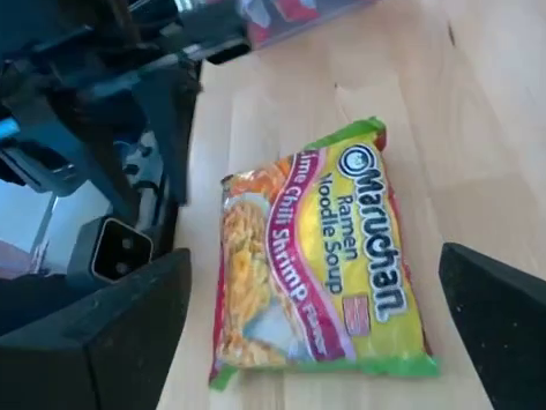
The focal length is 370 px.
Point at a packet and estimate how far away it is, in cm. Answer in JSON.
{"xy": [308, 241], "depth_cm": 19.2}
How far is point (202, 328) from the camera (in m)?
0.236
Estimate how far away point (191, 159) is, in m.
0.337
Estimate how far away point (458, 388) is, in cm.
15.7
